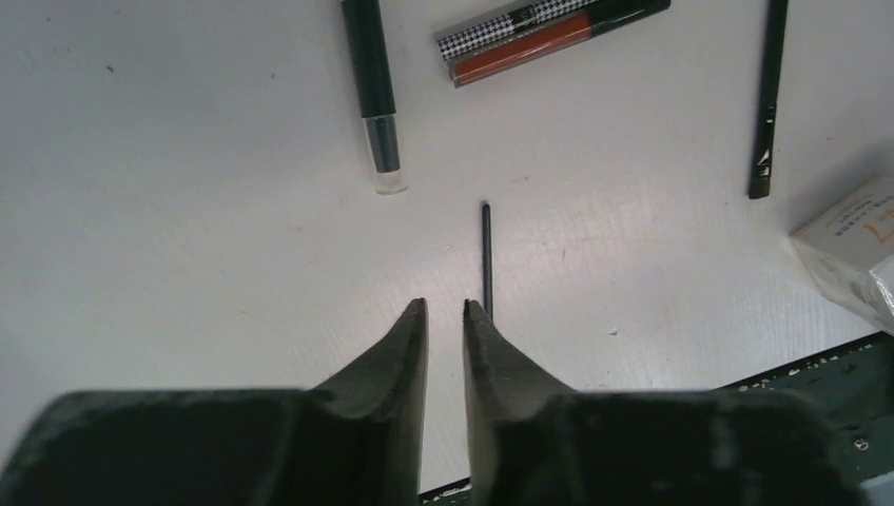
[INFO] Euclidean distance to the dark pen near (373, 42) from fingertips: 12.5 cm.
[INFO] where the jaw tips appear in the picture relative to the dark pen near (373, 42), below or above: Below.
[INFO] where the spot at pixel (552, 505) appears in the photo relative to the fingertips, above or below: Below.
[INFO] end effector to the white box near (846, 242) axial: 7.1 cm.
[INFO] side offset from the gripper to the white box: Right by 20.8 cm.
